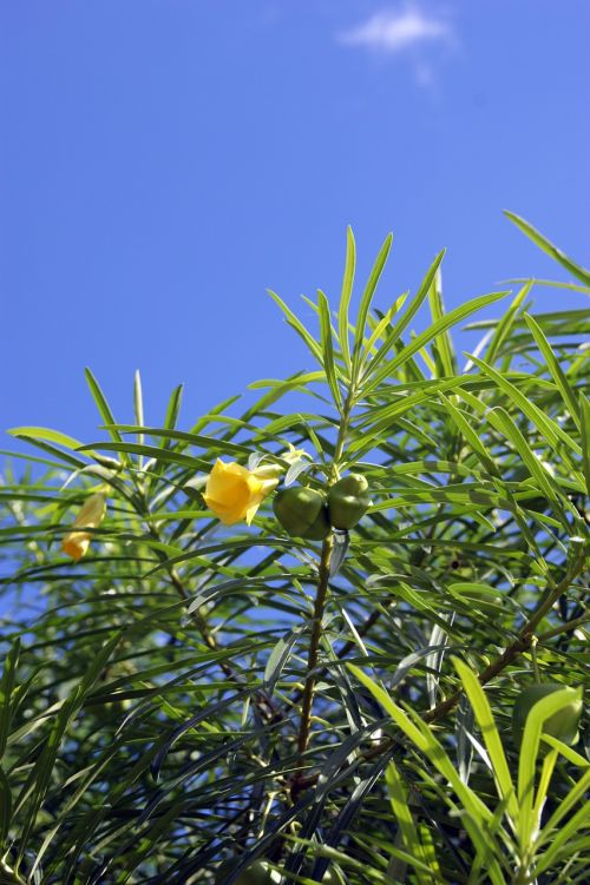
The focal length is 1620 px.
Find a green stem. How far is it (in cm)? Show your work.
Pixel: (320, 594)
Edges: (295, 792), (352, 385)
Span in pixels = √((352 − 295)² + (792 − 385)²) = 411 px
True span ≈ 29.3 cm
Depth = focal length × true span / span in pixels = 1620 × 29.3 / 411 = 115.5 cm
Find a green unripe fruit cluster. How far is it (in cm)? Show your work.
Pixel: (321, 508)
Edges: (276, 517), (368, 496)
Span in pixels = √((368 − 276)² + (517 − 496)²) = 94 px
True span ≈ 6.4 cm
Depth = focal length × true span / span in pixels = 1620 × 6.4 / 94 = 110.3 cm
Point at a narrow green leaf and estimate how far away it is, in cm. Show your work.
Pixel: (489, 735)
Edges: (458, 658), (515, 824)
Span in pixels = √((515 − 458)² + (824 − 658)²) = 176 px
True span ≈ 9.2 cm
Depth = focal length × true span / span in pixels = 1620 × 9.2 / 176 = 84.7 cm
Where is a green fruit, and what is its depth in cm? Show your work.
Pixel: (554, 722)
Edges: (513, 708), (579, 717)
Span in pixels = √((579 − 513)² + (717 − 708)²) = 67 px
True span ≈ 4.1 cm
Depth = focal length × true span / span in pixels = 1620 × 4.1 / 67 = 99.1 cm
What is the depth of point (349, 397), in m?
1.205
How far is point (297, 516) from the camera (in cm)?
108.7
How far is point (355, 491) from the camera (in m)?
1.102
